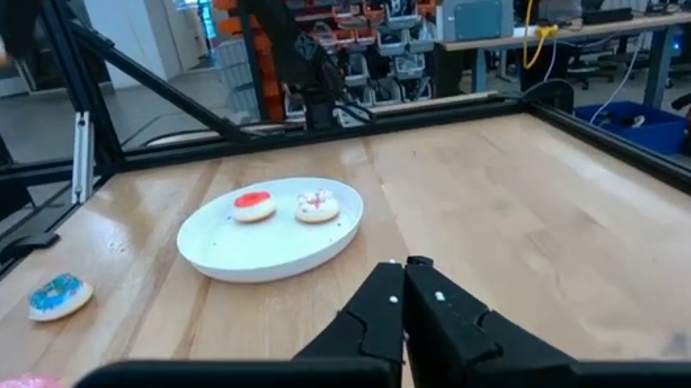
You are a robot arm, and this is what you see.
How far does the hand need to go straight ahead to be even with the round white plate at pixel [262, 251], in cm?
28.7 cm along the approach axis.

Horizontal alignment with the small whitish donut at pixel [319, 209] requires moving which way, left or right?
Left, no doubt.

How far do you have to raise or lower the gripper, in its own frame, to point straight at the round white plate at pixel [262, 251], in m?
In the gripper frame, the vertical correction needed to align with the round white plate at pixel [262, 251] is 0.144 m down.

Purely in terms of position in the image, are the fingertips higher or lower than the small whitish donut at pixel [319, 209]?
The fingertips are lower in the image.

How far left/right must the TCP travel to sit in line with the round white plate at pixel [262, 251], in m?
0.110 m to the left, roughly.

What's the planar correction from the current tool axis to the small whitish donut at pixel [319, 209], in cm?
It's 5.6 cm to the left and 11.7 cm down.

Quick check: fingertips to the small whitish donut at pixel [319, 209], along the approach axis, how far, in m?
About 0.334 m, forward only.

